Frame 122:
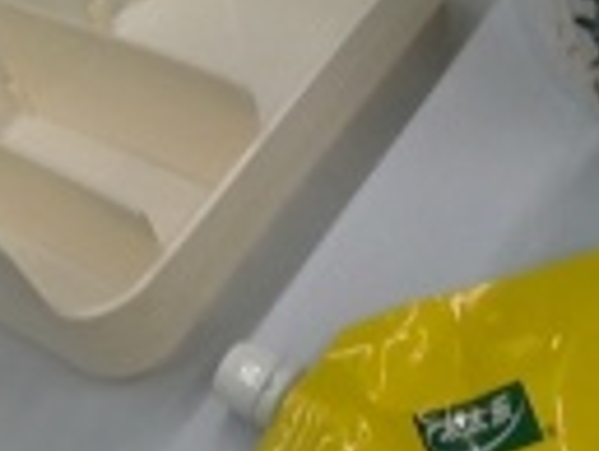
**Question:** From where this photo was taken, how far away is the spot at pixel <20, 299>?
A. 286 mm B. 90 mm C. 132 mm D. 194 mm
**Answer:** A.

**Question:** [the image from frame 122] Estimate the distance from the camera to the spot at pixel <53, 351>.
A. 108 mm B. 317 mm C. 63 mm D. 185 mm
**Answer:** B.

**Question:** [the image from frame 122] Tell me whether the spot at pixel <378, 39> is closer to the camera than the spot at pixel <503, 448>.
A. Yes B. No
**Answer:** B.

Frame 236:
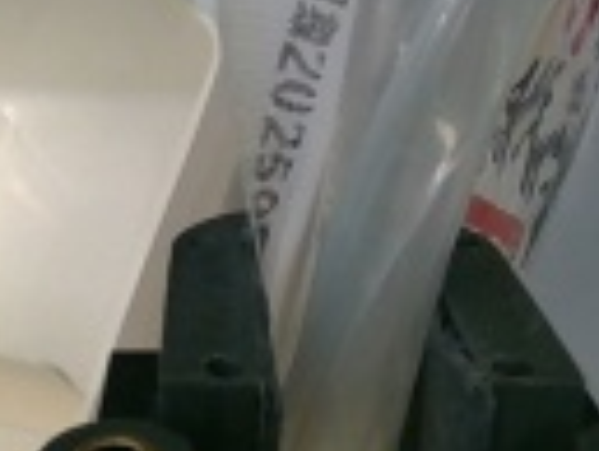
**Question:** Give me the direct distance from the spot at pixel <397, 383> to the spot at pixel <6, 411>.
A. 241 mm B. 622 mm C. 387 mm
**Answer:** A.

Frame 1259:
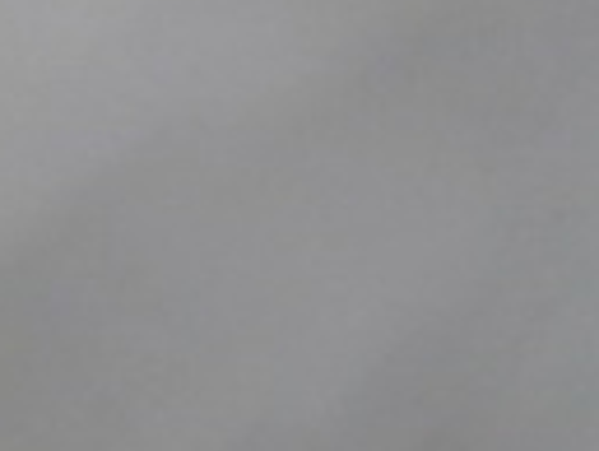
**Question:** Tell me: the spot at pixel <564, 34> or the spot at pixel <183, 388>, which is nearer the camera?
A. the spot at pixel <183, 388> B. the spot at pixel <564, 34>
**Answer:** A.

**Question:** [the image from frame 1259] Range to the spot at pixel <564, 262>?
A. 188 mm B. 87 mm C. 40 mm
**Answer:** A.

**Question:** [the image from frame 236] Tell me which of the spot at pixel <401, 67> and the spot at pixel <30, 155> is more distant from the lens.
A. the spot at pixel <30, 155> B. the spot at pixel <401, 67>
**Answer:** A.

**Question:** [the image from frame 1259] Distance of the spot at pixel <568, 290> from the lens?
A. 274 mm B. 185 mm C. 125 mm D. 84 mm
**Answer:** B.

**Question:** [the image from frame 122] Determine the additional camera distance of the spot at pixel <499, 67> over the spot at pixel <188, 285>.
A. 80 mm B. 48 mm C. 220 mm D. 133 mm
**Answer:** A.

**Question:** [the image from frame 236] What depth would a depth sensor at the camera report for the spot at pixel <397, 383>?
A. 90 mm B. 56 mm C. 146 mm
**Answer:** A.

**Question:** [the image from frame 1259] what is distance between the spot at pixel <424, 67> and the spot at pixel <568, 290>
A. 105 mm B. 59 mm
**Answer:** B.

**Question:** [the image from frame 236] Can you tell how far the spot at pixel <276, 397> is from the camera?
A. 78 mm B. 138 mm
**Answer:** A.

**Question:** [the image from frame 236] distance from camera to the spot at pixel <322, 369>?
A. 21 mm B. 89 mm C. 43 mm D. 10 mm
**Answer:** B.

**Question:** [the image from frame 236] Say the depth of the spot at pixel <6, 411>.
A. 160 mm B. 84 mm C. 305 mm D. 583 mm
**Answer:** C.

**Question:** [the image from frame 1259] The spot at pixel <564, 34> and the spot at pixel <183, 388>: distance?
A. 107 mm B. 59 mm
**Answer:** A.

